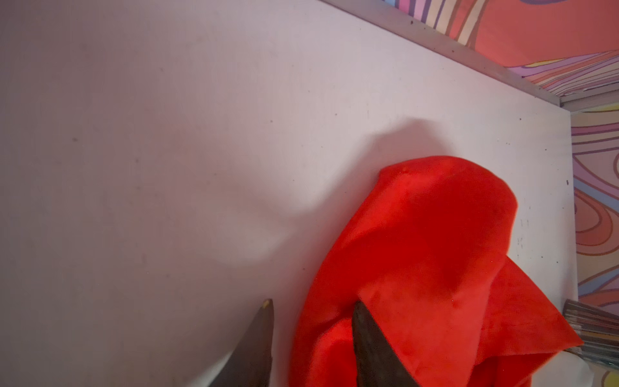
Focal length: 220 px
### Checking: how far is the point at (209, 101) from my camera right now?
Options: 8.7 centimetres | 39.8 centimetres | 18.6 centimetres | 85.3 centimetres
8.7 centimetres

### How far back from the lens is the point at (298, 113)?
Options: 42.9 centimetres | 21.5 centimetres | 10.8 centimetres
10.8 centimetres

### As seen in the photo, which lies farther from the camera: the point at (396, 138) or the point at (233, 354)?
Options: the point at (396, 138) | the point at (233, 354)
the point at (396, 138)

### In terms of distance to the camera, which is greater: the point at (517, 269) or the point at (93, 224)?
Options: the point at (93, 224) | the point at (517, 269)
the point at (517, 269)

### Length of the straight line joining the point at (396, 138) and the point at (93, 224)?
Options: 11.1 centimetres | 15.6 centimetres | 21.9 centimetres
15.6 centimetres

